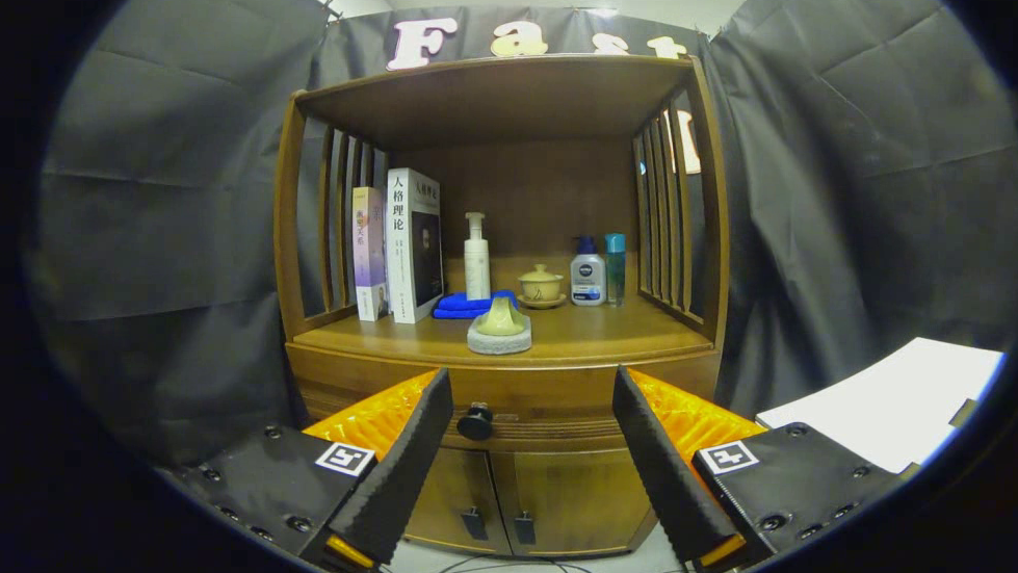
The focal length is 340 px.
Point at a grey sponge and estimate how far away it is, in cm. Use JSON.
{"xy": [486, 343], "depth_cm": 35.1}
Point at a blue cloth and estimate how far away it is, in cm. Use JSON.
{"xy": [459, 307], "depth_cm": 53.0}
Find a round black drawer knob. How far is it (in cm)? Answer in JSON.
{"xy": [476, 421], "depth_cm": 28.9}
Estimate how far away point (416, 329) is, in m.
0.46
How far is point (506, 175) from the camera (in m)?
0.71
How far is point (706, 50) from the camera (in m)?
1.53
